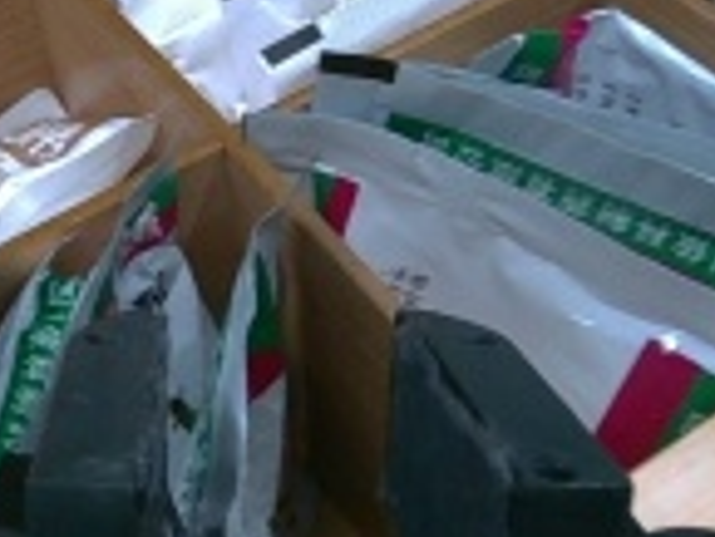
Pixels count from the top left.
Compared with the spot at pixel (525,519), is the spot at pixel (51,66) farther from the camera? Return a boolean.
True
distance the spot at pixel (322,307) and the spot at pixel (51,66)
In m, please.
About 0.094 m
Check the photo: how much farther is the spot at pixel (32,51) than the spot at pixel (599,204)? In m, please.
About 0.055 m
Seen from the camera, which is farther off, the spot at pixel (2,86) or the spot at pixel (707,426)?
The spot at pixel (2,86)
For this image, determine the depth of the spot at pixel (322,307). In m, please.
About 0.144 m
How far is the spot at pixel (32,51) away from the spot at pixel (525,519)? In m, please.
About 0.159 m
